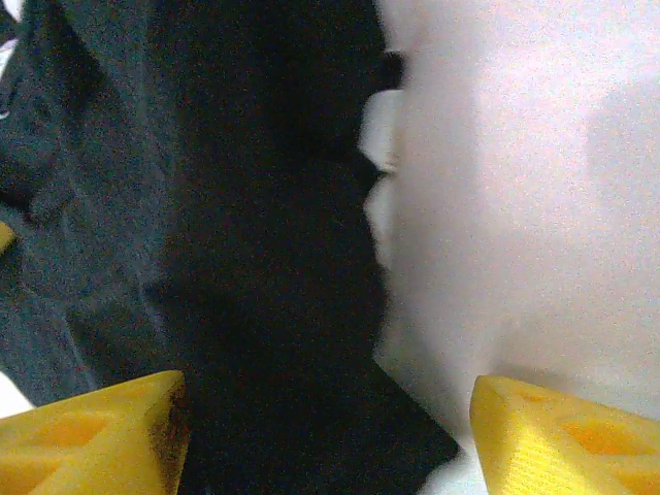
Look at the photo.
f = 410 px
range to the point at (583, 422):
70 mm
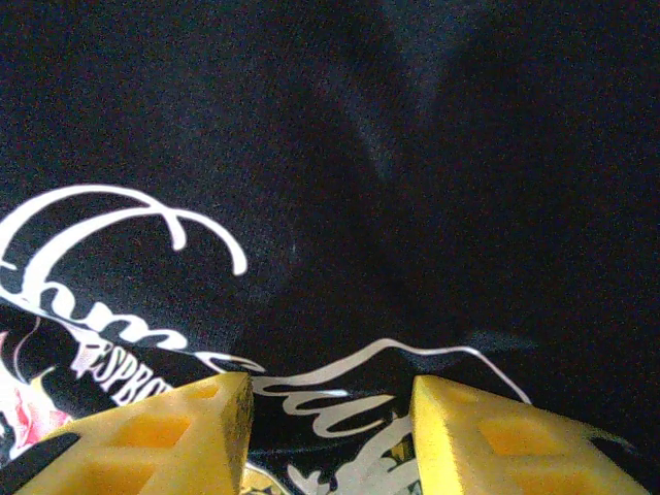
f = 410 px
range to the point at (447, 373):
80 mm
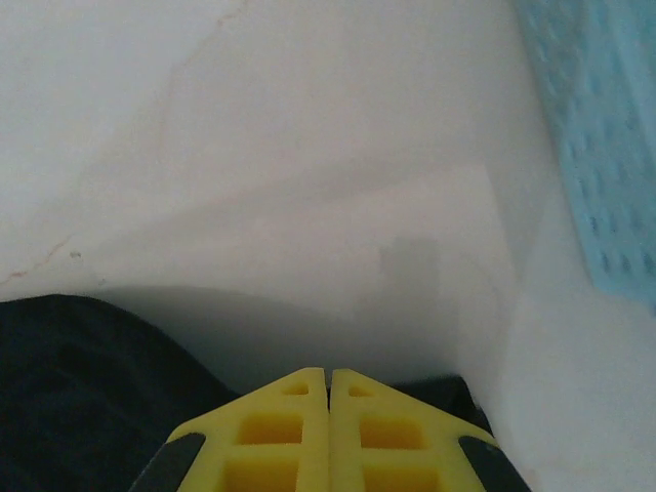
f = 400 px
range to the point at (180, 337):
213 mm
